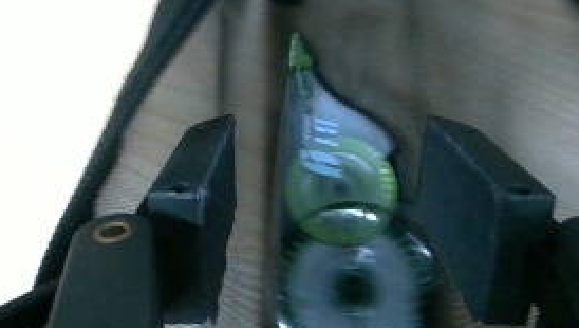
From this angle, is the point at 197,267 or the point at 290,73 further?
the point at 290,73

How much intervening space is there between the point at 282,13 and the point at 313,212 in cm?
7.9

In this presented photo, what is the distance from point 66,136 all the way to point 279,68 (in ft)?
0.257

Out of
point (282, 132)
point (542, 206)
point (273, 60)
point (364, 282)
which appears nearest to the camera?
point (542, 206)

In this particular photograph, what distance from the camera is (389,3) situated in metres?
0.157

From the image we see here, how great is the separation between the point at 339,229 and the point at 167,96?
8.1cm

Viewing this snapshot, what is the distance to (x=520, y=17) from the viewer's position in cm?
15.2

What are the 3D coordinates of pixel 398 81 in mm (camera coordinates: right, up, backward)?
(36, 27, -151)

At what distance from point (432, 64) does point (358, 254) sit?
2.95 inches

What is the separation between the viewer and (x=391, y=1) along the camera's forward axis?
0.157 m

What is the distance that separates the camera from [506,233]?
7.2 cm

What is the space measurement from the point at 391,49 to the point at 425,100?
0.068 ft

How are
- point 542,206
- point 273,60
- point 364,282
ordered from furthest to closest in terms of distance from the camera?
point 273,60
point 364,282
point 542,206

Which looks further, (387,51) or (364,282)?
(387,51)

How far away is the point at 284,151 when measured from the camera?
0.129 meters

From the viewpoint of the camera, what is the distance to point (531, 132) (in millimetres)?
144

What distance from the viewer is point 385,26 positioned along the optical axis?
15.5 cm

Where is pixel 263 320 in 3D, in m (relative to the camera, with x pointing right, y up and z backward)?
(-0.008, -0.047, -0.141)

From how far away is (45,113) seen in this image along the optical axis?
161 mm

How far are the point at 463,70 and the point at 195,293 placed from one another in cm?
11.5

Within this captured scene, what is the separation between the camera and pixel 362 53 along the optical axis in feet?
0.506

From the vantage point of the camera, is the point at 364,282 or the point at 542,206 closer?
the point at 542,206

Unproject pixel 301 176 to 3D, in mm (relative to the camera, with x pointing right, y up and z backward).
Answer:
(3, -3, -121)
